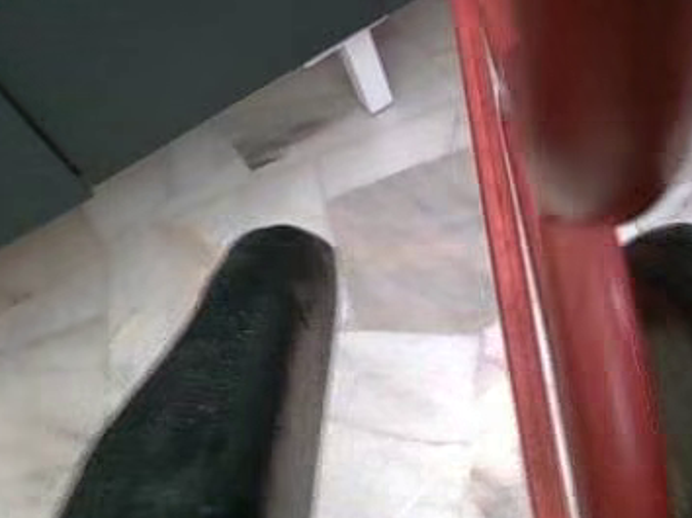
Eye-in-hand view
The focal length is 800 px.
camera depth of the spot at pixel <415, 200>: 103.1 centimetres
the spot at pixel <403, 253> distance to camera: 99.5 centimetres
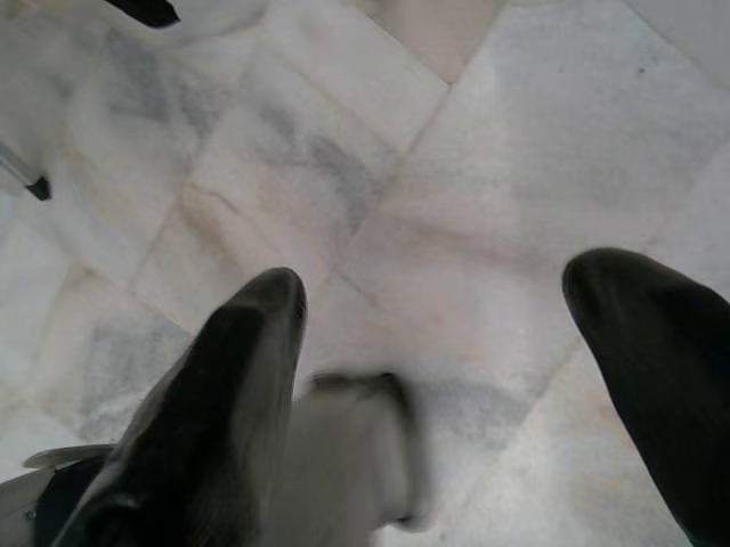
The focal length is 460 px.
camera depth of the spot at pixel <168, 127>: 75.0 centimetres
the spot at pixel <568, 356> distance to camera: 59.6 centimetres
